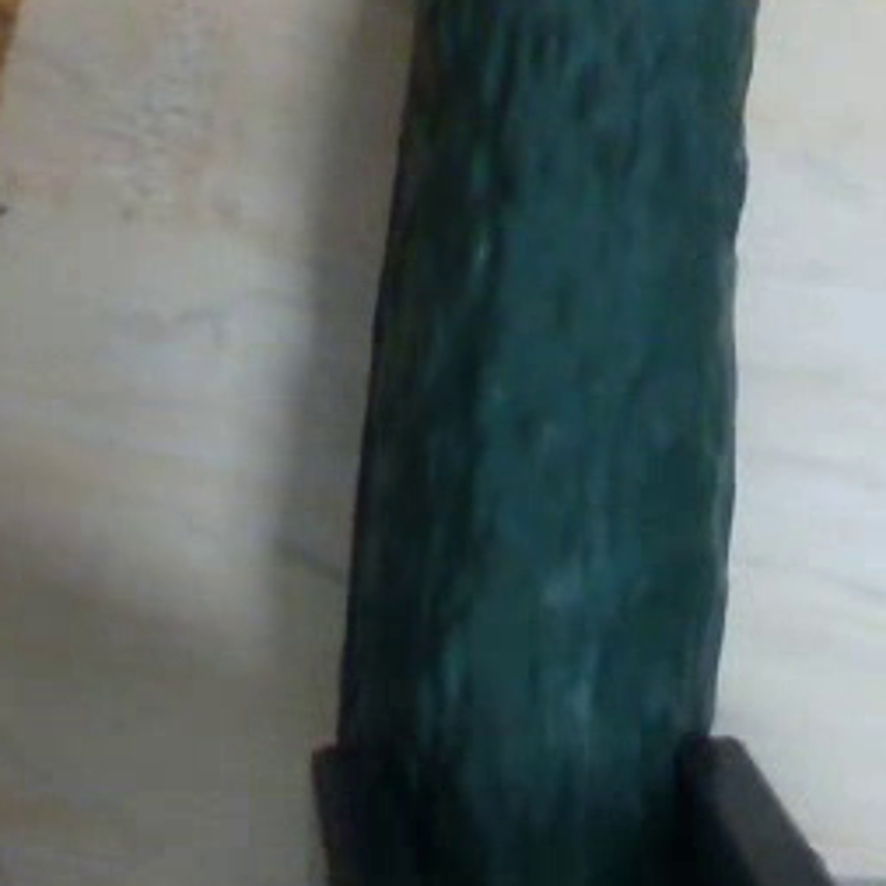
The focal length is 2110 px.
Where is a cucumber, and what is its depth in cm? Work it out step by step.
Location: (565, 450)
Endpoints: (362, 468), (733, 489)
Span in pixels = sqrt((733 - 362)**2 + (489 - 468)**2) = 372 px
Actual span ~ 3.4 cm
Depth = focal length * actual span / span in pixels = 2110 * 3.4 / 372 = 19.3 cm
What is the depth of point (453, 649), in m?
0.190
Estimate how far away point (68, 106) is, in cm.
23.3
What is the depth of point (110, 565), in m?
0.231
